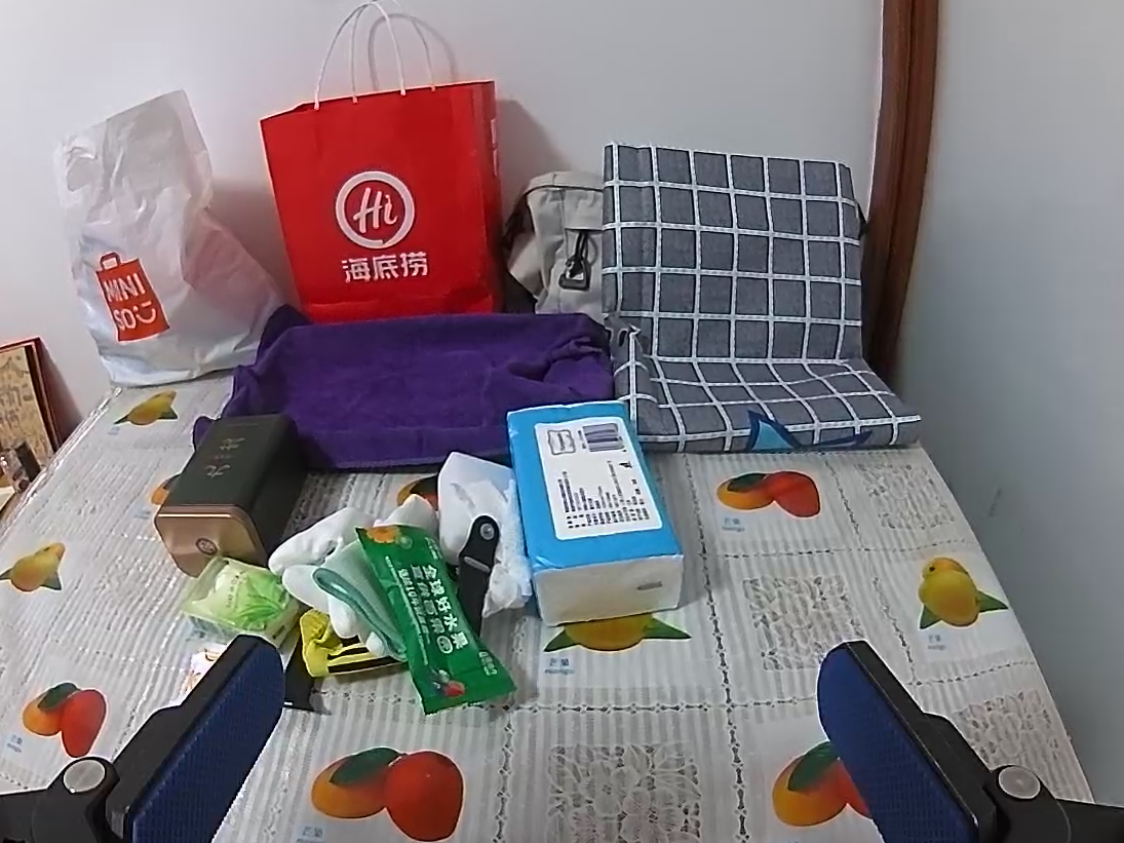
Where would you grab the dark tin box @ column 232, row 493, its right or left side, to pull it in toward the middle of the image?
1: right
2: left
1

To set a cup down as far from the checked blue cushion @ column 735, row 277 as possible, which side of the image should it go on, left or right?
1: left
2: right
1

